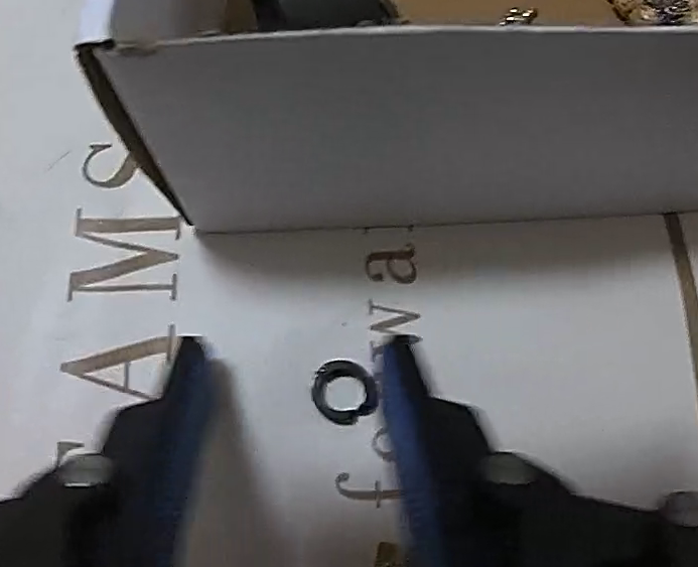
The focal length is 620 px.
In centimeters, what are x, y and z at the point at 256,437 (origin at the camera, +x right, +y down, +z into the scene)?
(-1.9, 3.3, 12.8)

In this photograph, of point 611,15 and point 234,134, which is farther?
point 611,15

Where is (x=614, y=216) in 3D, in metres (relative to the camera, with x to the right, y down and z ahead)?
(0.067, -0.015, 0.144)

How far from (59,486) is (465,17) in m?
0.15

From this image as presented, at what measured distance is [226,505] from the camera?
123 millimetres

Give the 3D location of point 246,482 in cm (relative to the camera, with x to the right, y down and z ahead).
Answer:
(-2.1, 4.3, 12.5)

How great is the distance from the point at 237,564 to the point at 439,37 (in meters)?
0.11

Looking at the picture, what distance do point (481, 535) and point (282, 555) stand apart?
5.7cm

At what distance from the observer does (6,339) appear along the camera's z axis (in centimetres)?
13.4

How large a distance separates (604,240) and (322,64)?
9.2 centimetres

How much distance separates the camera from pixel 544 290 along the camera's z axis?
0.14 m

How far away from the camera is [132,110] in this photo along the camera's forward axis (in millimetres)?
91

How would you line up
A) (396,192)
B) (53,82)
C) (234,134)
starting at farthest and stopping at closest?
1. (53,82)
2. (396,192)
3. (234,134)

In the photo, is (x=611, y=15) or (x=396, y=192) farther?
(x=611, y=15)

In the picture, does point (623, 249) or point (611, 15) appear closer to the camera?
point (623, 249)

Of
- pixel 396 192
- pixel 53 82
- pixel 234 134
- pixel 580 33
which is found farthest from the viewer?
pixel 53 82

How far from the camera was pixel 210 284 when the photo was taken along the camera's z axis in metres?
0.14

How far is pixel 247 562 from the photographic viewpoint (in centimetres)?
12.0

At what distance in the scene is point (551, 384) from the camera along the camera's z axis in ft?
0.43

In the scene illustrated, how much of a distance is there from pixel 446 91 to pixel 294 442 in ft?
0.26

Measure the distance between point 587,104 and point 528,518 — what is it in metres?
0.07

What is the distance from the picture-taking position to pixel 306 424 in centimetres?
12.9

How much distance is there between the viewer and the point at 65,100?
0.16m
